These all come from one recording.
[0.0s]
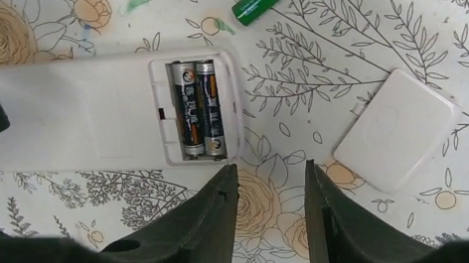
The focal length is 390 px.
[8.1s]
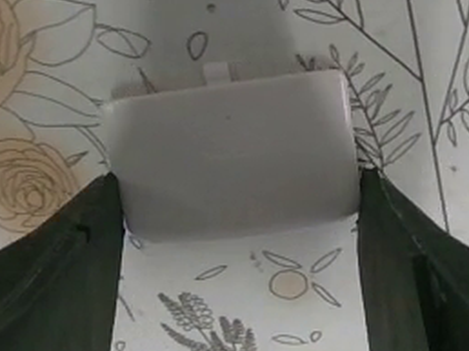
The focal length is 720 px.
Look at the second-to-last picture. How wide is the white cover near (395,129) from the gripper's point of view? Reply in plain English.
5 cm or so.
